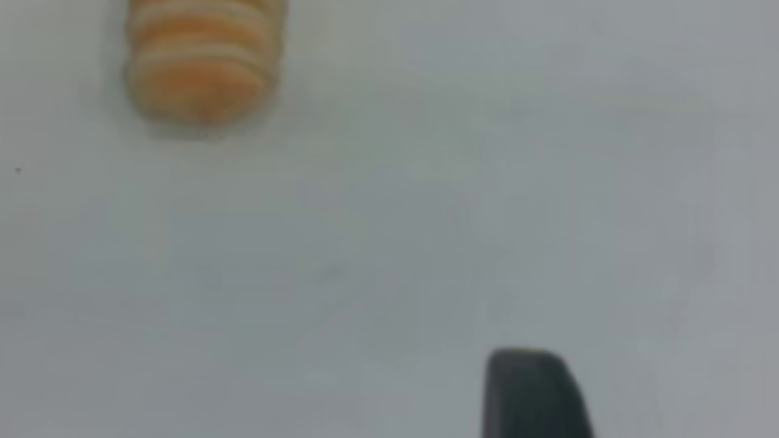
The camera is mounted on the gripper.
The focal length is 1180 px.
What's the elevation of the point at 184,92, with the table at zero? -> 3.0 cm
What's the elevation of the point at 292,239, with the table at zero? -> 0.0 cm
